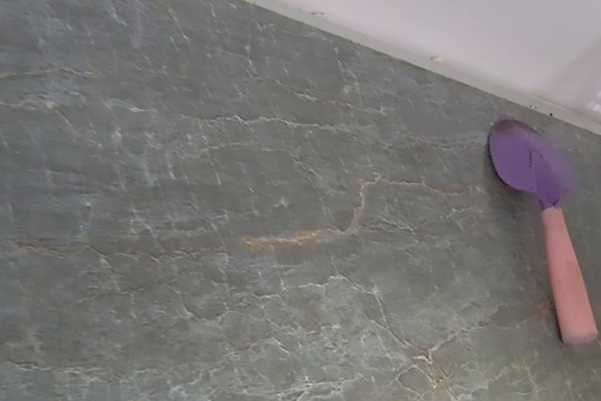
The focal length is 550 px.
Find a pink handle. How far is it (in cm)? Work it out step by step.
Location: (577, 327)
Endpoints: (553, 207), (581, 342)
Apparent size = √((581 − 553)² + (342 − 207)²) = 138 px
Actual size ≈ 10.1 cm
Distance = focal length × actual size / apparent size = 550 × 10.1 / 138 = 40.3 cm
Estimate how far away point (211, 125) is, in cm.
34.3
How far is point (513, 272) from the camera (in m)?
0.42
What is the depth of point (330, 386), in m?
0.31
